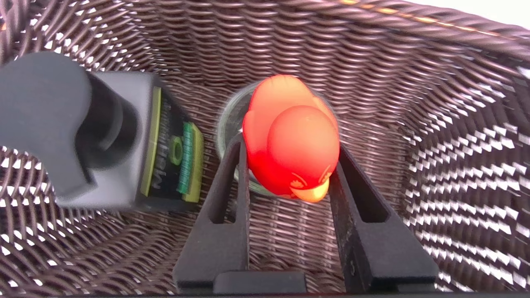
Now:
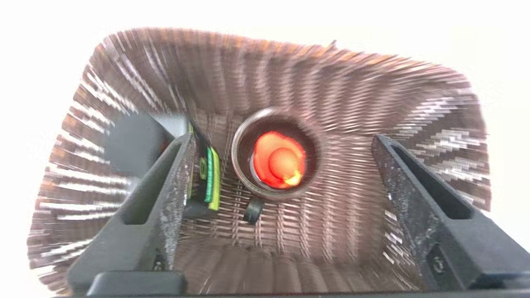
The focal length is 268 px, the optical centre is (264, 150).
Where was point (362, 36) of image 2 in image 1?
out of view
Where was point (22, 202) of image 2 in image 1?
out of view
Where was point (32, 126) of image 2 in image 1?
out of view
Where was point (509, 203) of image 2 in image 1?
out of view
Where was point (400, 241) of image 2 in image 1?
hidden
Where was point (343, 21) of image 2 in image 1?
out of view
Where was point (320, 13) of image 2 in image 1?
out of view
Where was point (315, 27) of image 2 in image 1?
out of view
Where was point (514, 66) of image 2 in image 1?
out of view
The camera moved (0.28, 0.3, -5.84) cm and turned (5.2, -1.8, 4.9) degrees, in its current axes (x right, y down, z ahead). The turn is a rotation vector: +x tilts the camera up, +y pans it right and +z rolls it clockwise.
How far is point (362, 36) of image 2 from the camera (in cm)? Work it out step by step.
In image 1: out of view, so can't triangulate
Depth by eye ≈ 35.8 cm
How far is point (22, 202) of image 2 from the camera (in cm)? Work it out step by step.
In image 1: out of view, so can't triangulate
Depth by eye ≈ 30.9 cm
